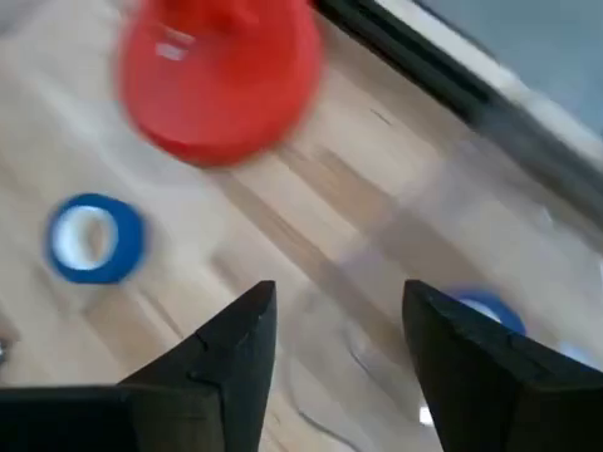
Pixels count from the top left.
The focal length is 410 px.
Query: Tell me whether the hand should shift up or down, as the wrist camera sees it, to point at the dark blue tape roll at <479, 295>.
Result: Camera frame says down.
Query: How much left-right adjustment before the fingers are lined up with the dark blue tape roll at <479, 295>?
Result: My estimate is 8.5 centimeters to the right.
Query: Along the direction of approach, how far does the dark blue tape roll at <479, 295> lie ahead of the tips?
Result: 10.0 centimeters or so.
